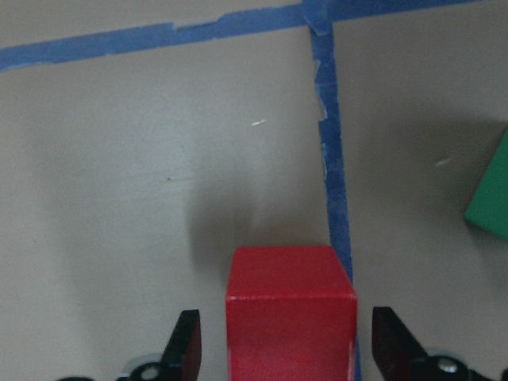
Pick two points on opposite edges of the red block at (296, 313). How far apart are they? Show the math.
Physical size ≈ 4.8 cm
Edge pixels: (226, 313), (355, 313)
Apparent size = 355 - 226 = 129 px
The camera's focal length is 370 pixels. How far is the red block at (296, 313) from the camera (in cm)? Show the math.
Depth = focal length · physical size / apparent size = 370 · 4.8 / 129 = 13.8 cm
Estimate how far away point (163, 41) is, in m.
0.16
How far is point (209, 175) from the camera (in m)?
0.18
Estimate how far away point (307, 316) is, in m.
0.14
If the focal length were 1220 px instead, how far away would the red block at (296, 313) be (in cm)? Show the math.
Depth = focal length · physical size / apparent size = 1220 · 4.8 / 129 = 45.4 cm
